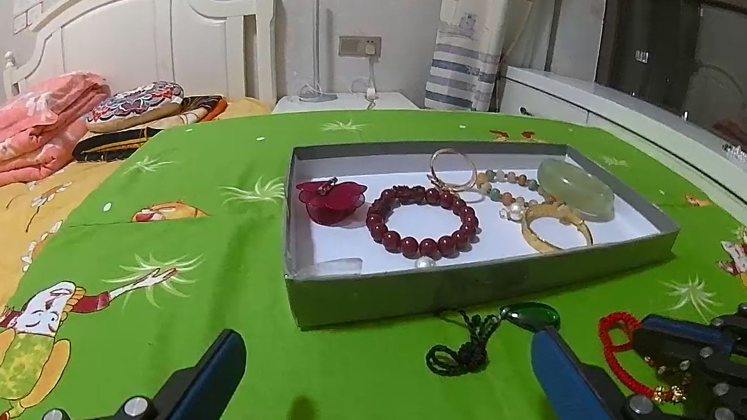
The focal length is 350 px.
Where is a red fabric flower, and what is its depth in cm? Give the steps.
Pixel: (328, 201)
Endpoints: (306, 205), (363, 196)
Size in the image = √((363 - 306)² + (205 - 196)²) = 58 px
Actual size ≈ 3.9 cm
Depth = focal length · actual size / size in the image = 350 · 3.9 / 58 = 23.5 cm
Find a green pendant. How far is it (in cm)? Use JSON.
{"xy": [532, 316], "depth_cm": 17.5}
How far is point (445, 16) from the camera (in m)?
1.057
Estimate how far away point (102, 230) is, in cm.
22.3
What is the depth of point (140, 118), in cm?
82.3
